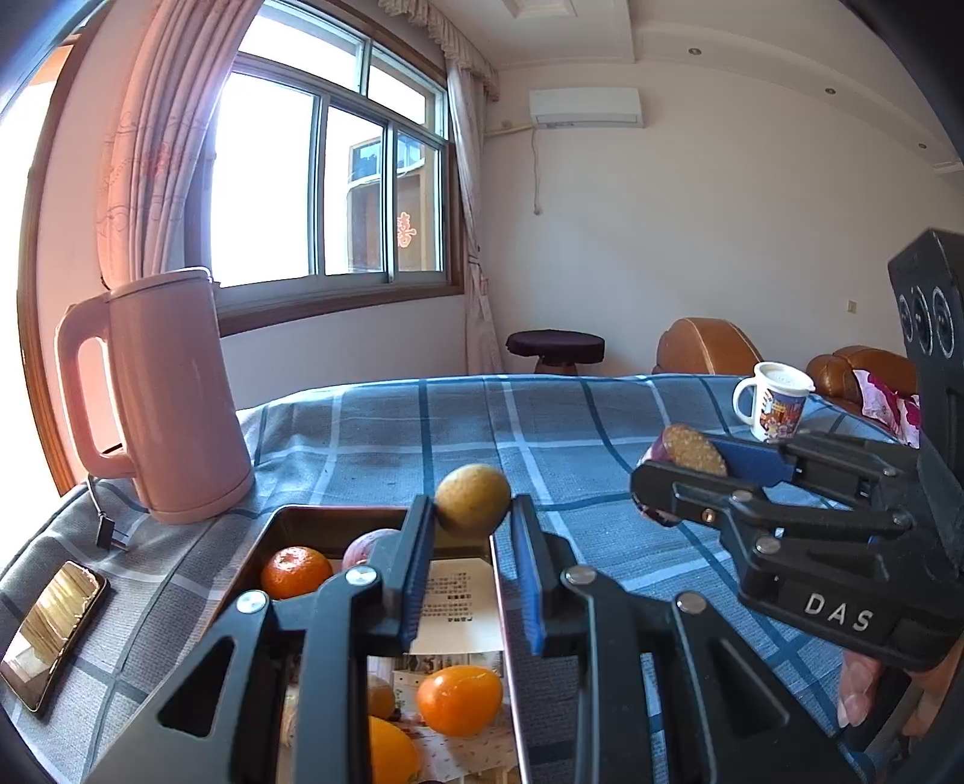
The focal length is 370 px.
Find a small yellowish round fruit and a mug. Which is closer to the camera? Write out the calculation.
Small yellowish round fruit: pixel (473, 499), depth ≈ 11.3 cm
Mug: pixel (781, 390), depth ≈ 35.8 cm
Depths: 11.3 < 35.8
Closer: small yellowish round fruit
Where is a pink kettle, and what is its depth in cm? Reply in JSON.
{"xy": [185, 458], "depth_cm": 26.4}
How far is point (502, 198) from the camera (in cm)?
235.3
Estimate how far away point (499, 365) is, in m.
2.630
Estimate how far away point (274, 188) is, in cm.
105.8
